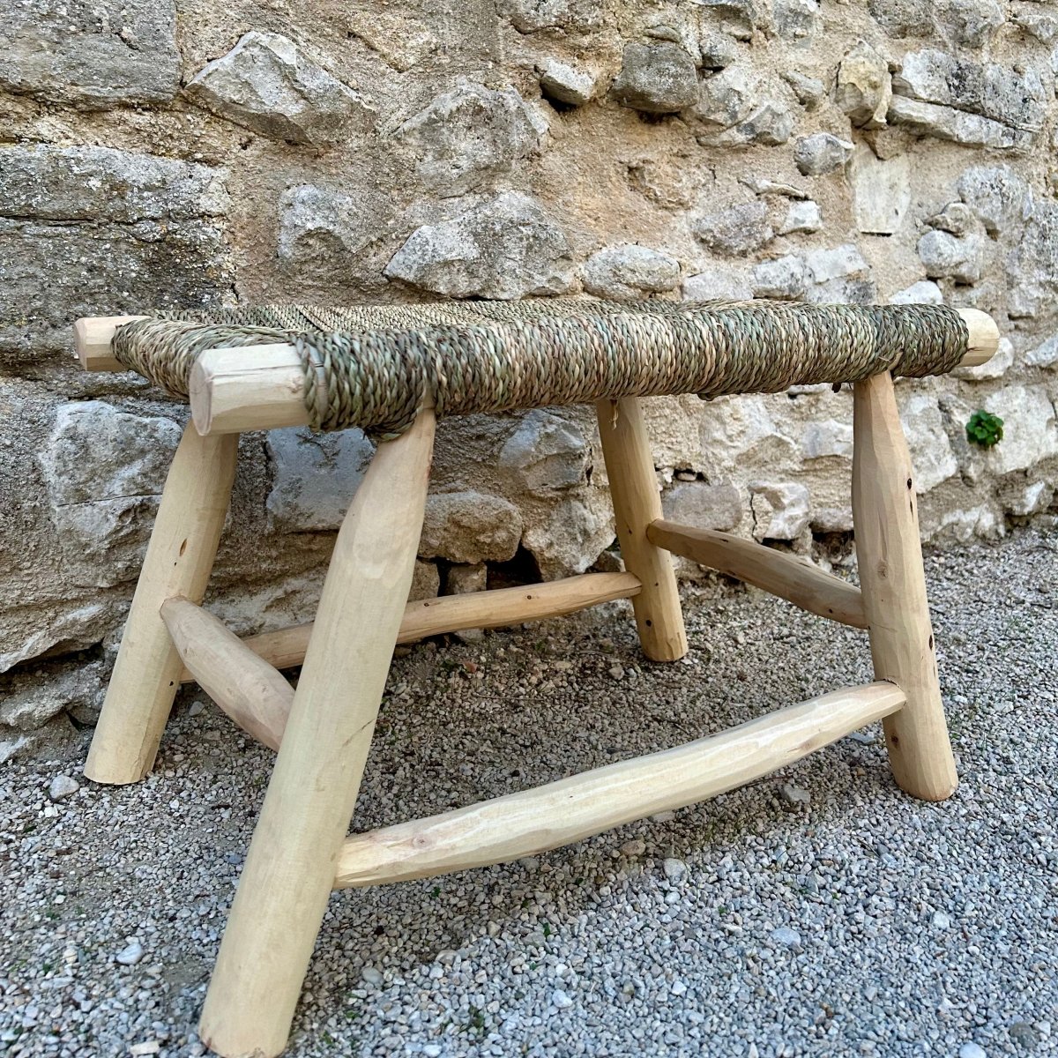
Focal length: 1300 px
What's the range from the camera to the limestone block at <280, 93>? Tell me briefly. 4.4 ft or so.
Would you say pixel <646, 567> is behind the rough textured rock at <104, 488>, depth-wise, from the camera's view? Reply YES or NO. YES
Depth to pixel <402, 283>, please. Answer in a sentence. It's roughly 4.7 ft from the lens.
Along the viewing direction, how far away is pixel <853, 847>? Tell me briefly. Somewhere near 4.0 ft.
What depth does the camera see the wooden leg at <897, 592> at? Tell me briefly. Somewhere near 4.1 ft.
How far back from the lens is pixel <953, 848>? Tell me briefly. 4.0 ft.
